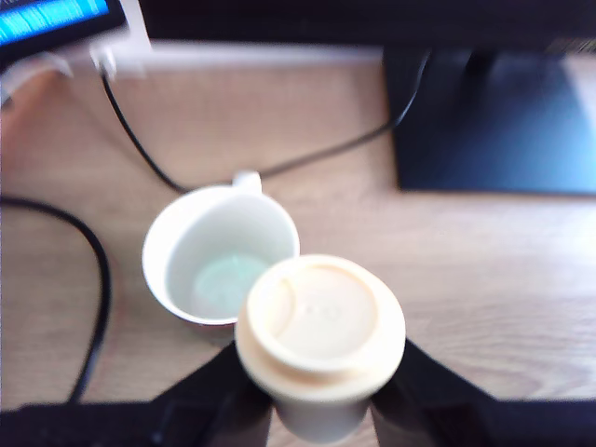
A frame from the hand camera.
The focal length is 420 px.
Depth to the desk at 483,271, please. Answer in centimetres.
About 28.0 cm
Which of the spot at 90,160 and the cream capsule at 320,329 is the camera farther from?
The spot at 90,160
The spot at 423,411 and the spot at 380,256: which is further from the camera?
The spot at 380,256
Which one is less deep in the scene, the spot at 296,312 or the spot at 537,258?
The spot at 296,312
between the spot at 127,383 and the spot at 18,187 which is further from camera
The spot at 18,187
Say how far the desk at 483,271 is from the cream capsule at 320,329. Answer in centimetres.
About 23.2 cm
How far is the spot at 127,383 from the spot at 90,160? Answer in centimetres.
About 17.3 cm
